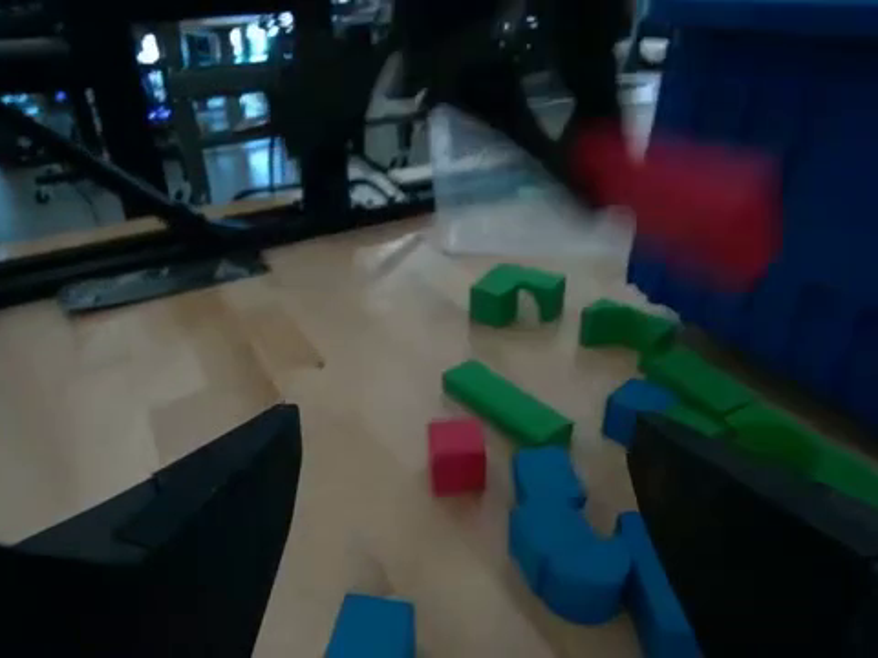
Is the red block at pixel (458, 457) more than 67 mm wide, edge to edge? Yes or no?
No
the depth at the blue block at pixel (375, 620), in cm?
23.3 cm from the camera.
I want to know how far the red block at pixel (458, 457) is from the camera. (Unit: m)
Somewhere near 0.314 m.
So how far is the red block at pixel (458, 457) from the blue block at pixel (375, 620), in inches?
Looks like 4.0 in.
